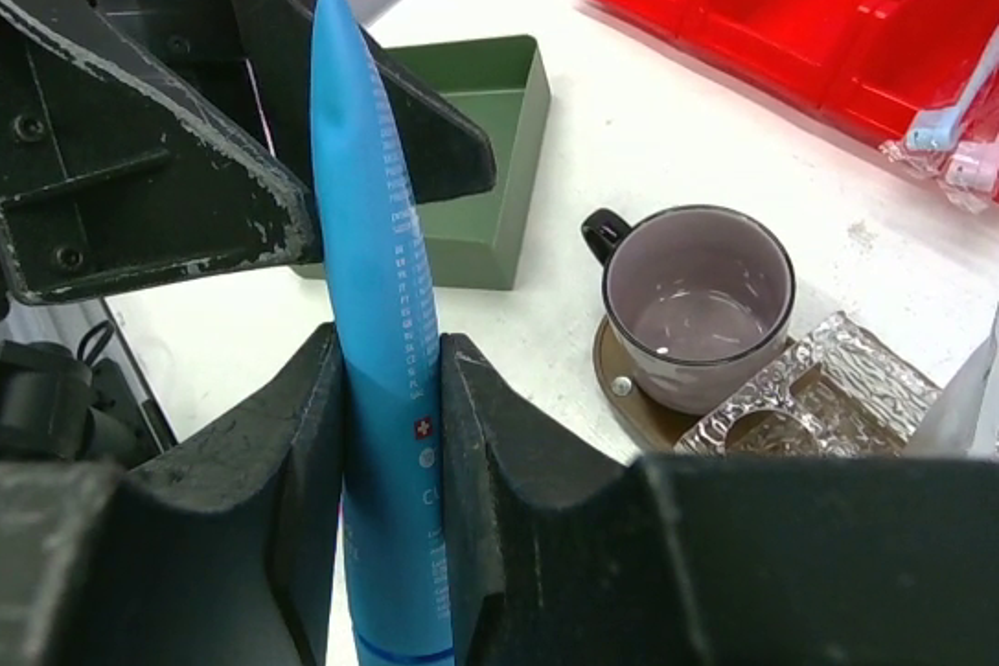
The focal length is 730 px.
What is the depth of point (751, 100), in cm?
53.0
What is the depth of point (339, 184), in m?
0.121
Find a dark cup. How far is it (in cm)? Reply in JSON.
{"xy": [698, 278], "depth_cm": 41.8}
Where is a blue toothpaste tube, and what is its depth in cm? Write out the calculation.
Position in the image: (376, 251)
Endpoints: (338, 322), (435, 314)
Apparent size = sqrt((435 - 338)^2 + (322 - 314)^2) = 97 px
Actual size: about 1.7 cm
Depth = focal length * actual size / apparent size = 730 * 1.7 / 97 = 12.8 cm
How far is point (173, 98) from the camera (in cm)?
13.2
